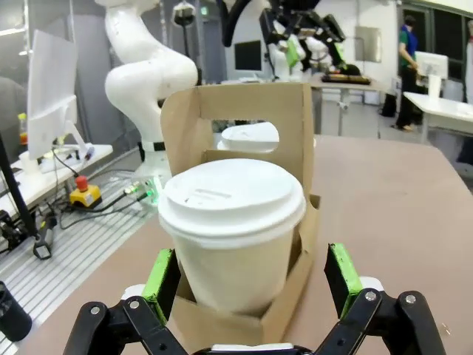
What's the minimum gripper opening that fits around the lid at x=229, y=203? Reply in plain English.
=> The breadth of the lid at x=229, y=203 is about 82 mm.
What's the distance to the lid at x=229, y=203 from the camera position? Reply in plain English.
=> In this image, the depth of the lid at x=229, y=203 is roughly 136 mm.
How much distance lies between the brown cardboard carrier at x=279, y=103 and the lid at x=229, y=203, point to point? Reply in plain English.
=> Straight-line distance, the brown cardboard carrier at x=279, y=103 to the lid at x=229, y=203: 78 mm.
